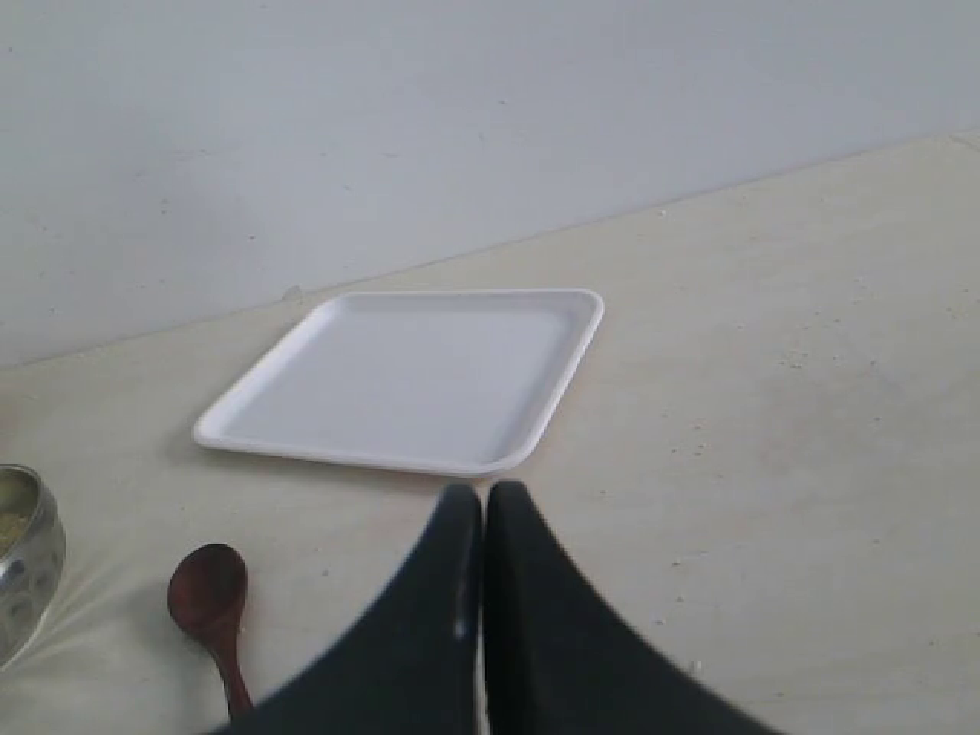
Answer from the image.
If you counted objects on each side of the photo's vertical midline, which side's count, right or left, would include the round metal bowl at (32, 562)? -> left
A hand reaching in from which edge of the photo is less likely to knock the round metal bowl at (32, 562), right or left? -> right
